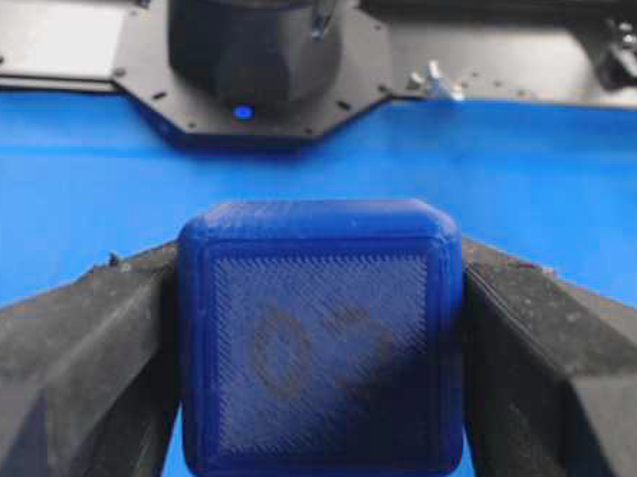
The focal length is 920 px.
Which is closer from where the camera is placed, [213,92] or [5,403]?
[5,403]

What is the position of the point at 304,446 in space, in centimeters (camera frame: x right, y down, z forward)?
(-0.2, 3.4, 14.9)

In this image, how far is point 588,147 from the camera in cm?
65.3

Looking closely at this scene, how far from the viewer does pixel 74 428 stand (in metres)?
0.108

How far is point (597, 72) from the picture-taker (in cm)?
73.0

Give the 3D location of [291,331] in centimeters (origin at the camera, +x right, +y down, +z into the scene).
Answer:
(-0.4, 1.5, 14.7)

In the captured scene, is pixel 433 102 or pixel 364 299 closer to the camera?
pixel 364 299

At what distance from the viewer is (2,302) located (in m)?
0.524

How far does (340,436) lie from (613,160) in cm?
54.8

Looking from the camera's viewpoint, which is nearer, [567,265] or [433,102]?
[567,265]

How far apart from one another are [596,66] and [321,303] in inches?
25.50

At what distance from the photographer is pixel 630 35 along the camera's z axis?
0.765 meters

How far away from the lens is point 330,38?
0.629 metres

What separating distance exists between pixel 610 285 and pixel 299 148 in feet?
0.727

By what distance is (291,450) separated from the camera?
149mm

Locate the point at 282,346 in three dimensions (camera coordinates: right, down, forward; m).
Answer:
(-0.006, 0.017, 0.147)

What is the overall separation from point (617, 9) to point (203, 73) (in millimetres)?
378

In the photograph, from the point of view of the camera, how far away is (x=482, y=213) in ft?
1.984

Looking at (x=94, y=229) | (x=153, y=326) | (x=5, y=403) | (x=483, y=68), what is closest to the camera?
(x=5, y=403)

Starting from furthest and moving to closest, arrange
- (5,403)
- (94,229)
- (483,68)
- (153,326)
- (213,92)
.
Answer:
(483,68) → (213,92) → (94,229) → (153,326) → (5,403)

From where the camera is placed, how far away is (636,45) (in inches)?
29.36

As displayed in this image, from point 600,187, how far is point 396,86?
0.543 ft

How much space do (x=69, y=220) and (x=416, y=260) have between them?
18.05 inches
